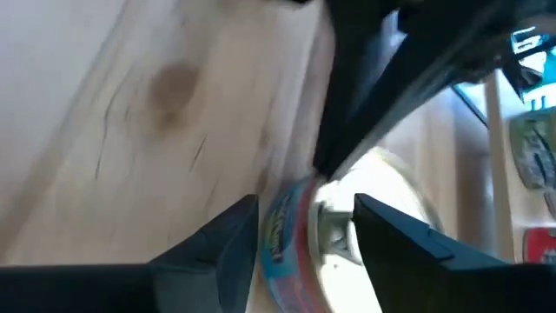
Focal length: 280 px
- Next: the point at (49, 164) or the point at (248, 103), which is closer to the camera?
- The point at (49, 164).
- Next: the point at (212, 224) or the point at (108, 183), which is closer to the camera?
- The point at (212, 224).
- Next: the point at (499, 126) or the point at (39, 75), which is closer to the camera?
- The point at (39, 75).
